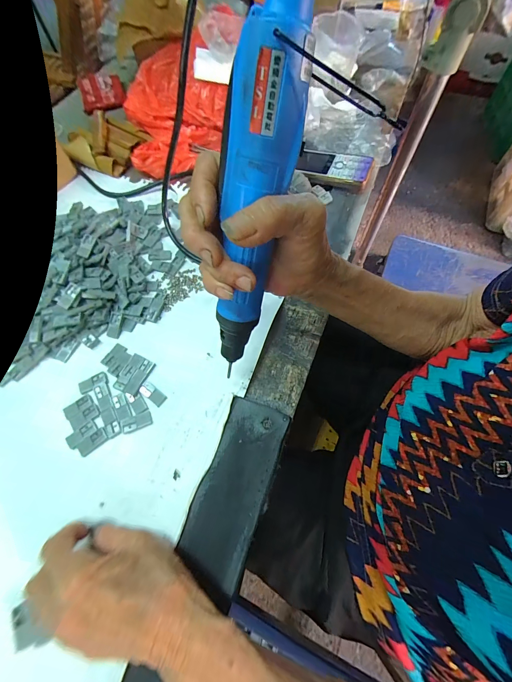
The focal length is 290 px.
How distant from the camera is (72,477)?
263 millimetres

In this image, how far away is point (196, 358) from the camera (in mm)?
305

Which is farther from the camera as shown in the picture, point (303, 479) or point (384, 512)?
point (303, 479)

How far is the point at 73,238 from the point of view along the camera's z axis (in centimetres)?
35.9

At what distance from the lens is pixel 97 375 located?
0.305 m

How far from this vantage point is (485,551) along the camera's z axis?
0.181m

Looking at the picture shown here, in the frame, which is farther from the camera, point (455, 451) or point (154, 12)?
point (154, 12)

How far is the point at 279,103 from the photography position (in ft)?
0.438

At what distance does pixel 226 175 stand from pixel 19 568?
34.1 centimetres

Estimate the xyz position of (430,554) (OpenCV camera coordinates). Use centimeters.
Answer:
(12.7, 15.5, 21.1)

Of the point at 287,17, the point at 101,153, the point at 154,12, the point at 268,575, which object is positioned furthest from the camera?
the point at 154,12

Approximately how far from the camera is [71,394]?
0.971ft

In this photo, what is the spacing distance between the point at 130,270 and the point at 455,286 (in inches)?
41.64

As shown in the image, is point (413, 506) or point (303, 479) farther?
point (303, 479)

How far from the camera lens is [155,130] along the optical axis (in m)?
0.486

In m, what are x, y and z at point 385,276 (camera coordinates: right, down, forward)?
(0.464, -0.233, 1.036)

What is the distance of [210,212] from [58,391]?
0.254m

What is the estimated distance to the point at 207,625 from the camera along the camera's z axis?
17.0 cm

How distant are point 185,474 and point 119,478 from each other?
6.1cm

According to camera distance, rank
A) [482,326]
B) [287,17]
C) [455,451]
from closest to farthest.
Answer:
[287,17] < [455,451] < [482,326]

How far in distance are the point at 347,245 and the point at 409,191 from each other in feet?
4.207

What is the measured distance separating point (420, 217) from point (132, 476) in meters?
1.501

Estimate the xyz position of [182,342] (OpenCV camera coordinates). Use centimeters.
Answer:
(-7.9, 0.1, 31.3)
